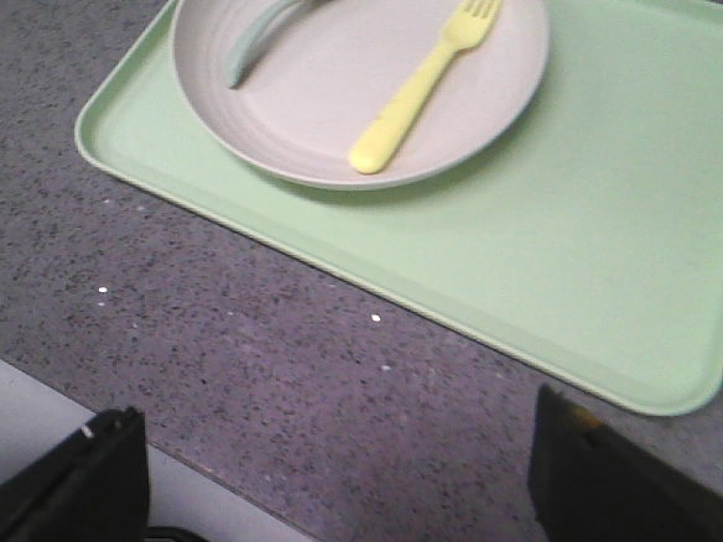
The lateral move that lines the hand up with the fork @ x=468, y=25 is 89 mm to the right.
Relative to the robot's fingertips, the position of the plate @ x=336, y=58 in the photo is higher.
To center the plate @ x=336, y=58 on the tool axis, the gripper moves 3 mm to the right and 68 mm up.
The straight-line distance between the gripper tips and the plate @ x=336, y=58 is 331 mm.
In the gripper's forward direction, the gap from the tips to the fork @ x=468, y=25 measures 333 mm.
